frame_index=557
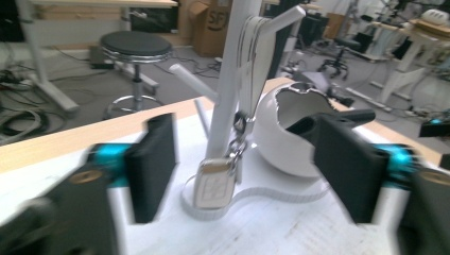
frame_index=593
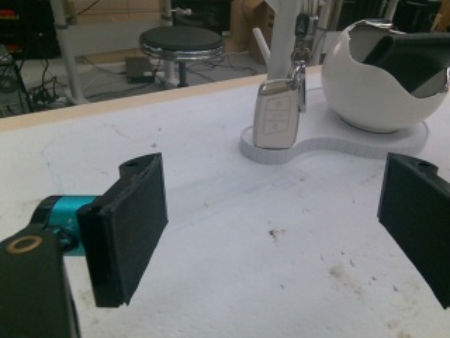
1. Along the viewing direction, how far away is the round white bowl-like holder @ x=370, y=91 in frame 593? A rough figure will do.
It's 29 cm away.
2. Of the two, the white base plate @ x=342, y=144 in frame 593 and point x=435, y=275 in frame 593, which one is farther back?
The white base plate @ x=342, y=144 in frame 593 is the more distant one.
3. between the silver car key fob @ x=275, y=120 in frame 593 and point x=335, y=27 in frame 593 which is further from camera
That would be point x=335, y=27 in frame 593.
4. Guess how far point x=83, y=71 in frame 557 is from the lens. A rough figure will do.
Roughly 178 cm from the viewpoint.
